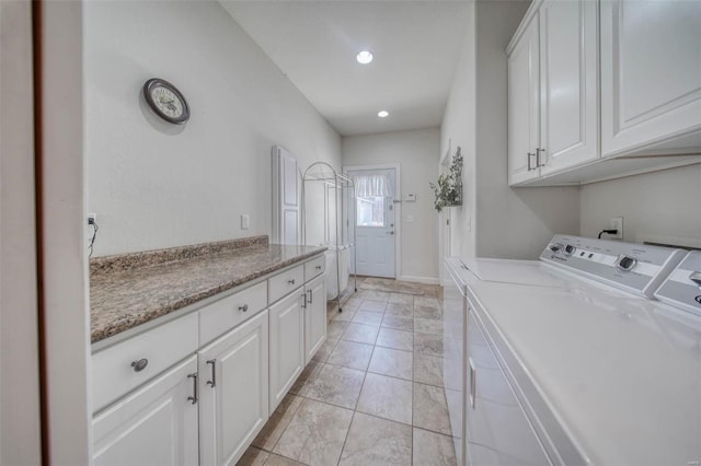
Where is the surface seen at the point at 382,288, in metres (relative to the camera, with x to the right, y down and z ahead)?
(0.50, 0.85, 3.81)

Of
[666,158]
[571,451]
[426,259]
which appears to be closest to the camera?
[571,451]

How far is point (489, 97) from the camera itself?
1.67m

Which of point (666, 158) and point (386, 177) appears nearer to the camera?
point (666, 158)

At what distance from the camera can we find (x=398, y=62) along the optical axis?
2.38 metres

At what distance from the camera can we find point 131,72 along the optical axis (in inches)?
47.6

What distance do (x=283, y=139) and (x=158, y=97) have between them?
1291mm

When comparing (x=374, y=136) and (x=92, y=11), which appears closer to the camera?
(x=92, y=11)

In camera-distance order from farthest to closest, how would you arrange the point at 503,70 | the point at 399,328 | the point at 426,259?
the point at 426,259
the point at 399,328
the point at 503,70

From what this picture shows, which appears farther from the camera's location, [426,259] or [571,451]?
[426,259]

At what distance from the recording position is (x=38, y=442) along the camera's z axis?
27cm

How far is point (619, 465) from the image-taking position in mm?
276

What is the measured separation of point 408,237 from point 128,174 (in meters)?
3.63

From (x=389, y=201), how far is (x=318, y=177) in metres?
1.40

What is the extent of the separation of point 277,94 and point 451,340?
2.57m

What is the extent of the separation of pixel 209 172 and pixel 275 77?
4.40 feet

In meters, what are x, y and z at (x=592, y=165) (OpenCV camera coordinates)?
(0.99, -0.28, 1.02)

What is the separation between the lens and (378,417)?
4.70 ft

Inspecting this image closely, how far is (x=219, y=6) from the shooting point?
1.74 metres

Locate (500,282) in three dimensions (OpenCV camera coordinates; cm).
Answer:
(63, 21, 104)

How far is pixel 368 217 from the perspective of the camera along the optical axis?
14.5ft

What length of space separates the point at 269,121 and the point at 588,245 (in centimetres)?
245

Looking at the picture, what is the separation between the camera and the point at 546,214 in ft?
5.10
